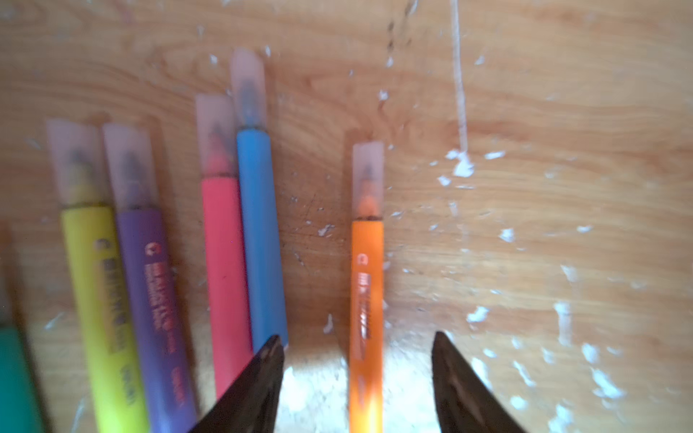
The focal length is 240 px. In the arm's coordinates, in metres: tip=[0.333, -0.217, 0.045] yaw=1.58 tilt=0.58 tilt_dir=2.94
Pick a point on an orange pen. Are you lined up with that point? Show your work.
Orange pen: at (366, 285)
Spot straight below the gripper: (342, 321)
Gap right in the image: about 0.010 m
Gap up in the image: about 0.019 m
Image right, in the arm's axes = (cos(yaw), sin(yaw)) = (cos(1.58), sin(1.58)) = (-0.009, 1.000)
Image up, in the arm's axes = (-sin(yaw), cos(yaw)) = (-1.000, -0.009)
Move = gap right * image right + gap up * image up = 0.010 * (-0.009, 1.000) + 0.019 * (-1.000, -0.009) = (-0.019, 0.010) m
Target = tip + move = (0.333, -0.217) + (-0.019, 0.010) = (0.314, -0.207) m
Distance to move = sqrt((-0.019)^2 + 0.010^2) = 0.021 m
Lined up (within 0.02 m)? 0.021 >= 0.02, so no
